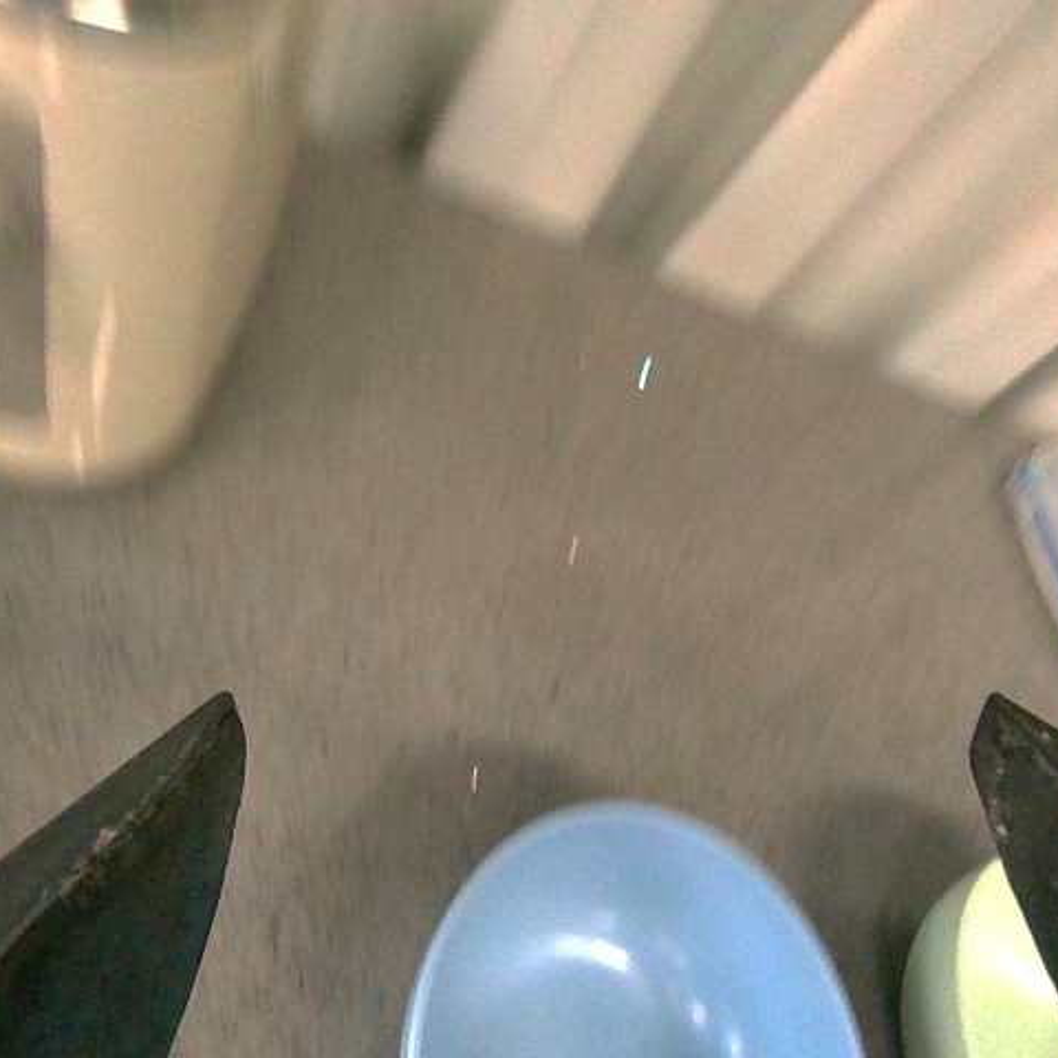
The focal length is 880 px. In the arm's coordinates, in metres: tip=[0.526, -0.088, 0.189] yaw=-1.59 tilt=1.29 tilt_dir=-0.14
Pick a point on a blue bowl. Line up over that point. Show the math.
Blue bowl: pixel (631, 937)
Spot straight below the gripper: below the image
Gap right in the image ≈ 0.103 m
Gap up in the image ≈ 0.041 m
Image right, in the arm's axes = (cos(yaw), sin(yaw)) = (cos(-1.59), sin(-1.59)) = (-0.019, -1.000)
Image up, in the arm's axes = (-sin(yaw), cos(yaw)) = (1.000, -0.019)
Move = gap right × image right + gap up × image up = 0.103 × (-0.019, -1.000) + 0.041 × (1.000, -0.019) = (0.039, -0.104) m
Target = tip + move = (0.526, -0.088) + (0.039, -0.104) = (0.565, -0.192) m
Length of the move = √(0.039² + (-0.104)²) = 0.111 m
Lined up before moving (within 0.02 m)? 0.111 ≥ 0.02, so no
